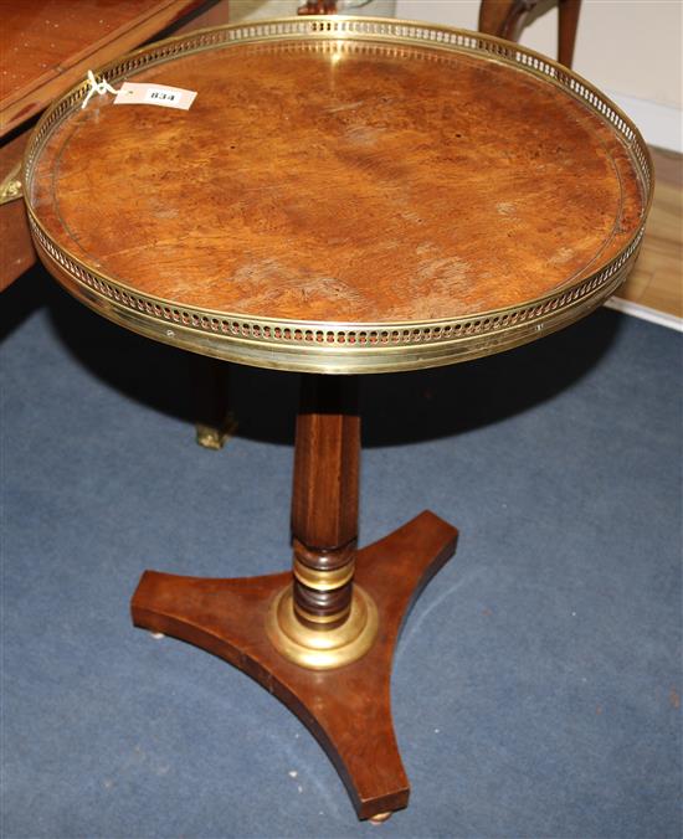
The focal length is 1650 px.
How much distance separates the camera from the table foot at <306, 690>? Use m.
Depth: 1.594 metres.
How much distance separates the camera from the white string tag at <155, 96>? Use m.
I'd say 1.482 metres.
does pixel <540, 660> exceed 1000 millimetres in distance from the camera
Yes
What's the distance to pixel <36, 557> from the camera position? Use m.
The depth is 1.762 metres.
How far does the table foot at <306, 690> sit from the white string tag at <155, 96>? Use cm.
Somewhere around 57.8 centimetres.
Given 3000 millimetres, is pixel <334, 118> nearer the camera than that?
Yes
